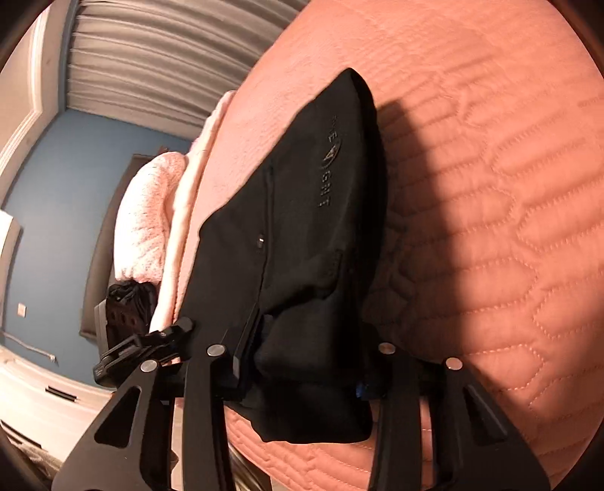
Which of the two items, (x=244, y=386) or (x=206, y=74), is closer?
(x=244, y=386)

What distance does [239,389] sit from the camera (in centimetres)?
6.3

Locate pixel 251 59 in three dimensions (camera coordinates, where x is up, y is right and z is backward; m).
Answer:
(1.372, -0.371, -1.265)

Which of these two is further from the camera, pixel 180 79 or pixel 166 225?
pixel 180 79

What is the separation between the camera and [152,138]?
1781 millimetres

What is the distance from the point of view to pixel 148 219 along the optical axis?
3.098 feet

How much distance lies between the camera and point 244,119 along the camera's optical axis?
59.9 centimetres

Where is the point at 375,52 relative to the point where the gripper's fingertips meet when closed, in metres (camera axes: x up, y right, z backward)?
(0.270, 0.087, -0.067)

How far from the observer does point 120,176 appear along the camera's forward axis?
1.523m

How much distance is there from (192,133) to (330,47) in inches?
85.82

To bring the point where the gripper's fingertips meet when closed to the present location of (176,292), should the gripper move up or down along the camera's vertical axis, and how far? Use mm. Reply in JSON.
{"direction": "down", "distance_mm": 124}

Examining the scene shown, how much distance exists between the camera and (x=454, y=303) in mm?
98

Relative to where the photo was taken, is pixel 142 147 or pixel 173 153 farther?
pixel 142 147

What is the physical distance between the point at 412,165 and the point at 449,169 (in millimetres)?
28

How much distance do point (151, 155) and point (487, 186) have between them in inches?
95.42

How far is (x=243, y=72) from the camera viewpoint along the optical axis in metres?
1.371

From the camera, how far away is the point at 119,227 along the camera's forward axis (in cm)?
94.5

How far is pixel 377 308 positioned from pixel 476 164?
0.353ft

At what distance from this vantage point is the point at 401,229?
0.443ft

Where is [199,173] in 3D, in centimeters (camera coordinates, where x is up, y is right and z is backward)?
(31.0, -43.8, -89.4)

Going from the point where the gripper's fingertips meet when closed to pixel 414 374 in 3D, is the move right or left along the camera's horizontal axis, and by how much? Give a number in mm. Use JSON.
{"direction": "right", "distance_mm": 35}

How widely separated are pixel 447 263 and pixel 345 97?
120 millimetres

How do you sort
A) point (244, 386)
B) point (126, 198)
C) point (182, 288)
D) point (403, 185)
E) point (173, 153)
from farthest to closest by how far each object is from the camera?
point (173, 153) → point (126, 198) → point (182, 288) → point (403, 185) → point (244, 386)

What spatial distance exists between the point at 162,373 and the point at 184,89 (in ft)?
6.994

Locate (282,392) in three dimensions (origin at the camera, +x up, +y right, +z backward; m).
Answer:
(-0.062, -0.008, -0.083)

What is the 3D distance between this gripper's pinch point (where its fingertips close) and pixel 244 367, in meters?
0.062

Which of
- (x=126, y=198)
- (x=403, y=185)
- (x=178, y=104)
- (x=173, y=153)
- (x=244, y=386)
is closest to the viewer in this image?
(x=244, y=386)
